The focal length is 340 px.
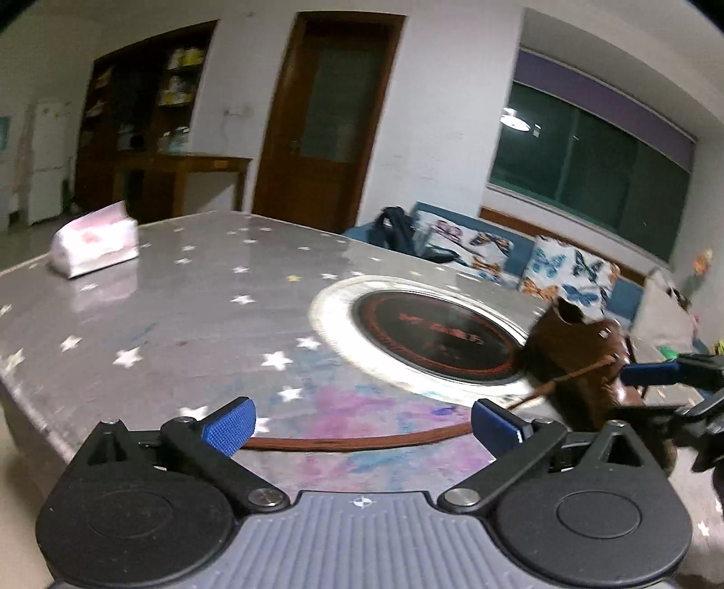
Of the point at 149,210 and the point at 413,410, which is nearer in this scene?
the point at 413,410

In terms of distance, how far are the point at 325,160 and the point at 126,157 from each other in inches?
59.04

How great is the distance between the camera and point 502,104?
68.06 inches

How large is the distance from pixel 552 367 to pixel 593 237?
268.0 centimetres

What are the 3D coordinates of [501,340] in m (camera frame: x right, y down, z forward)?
(0.190, 0.029, 0.435)

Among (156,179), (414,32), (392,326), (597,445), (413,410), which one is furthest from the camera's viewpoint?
(156,179)

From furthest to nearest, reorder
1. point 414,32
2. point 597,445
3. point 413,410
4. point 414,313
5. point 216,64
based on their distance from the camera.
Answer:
point 216,64, point 414,32, point 414,313, point 413,410, point 597,445

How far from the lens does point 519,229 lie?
7.105 ft

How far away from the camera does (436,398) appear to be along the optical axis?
0.28 m

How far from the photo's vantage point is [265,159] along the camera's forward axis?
2.25 m

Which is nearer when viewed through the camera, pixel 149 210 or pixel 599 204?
pixel 599 204

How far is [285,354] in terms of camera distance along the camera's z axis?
286 millimetres

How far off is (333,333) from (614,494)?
30.5 centimetres

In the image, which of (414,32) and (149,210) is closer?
(414,32)

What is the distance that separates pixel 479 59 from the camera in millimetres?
1633

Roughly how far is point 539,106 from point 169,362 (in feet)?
10.08

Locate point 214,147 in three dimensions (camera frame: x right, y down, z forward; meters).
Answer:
(-1.228, -1.413, 2.318)

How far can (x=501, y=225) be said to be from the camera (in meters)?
2.15

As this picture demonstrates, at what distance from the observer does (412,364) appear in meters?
0.33

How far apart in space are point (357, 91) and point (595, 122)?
2.05m

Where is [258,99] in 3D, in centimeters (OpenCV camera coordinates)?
(-80.8, -168.6, 209.5)

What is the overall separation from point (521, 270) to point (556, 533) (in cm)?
213.4

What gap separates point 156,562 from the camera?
35 millimetres
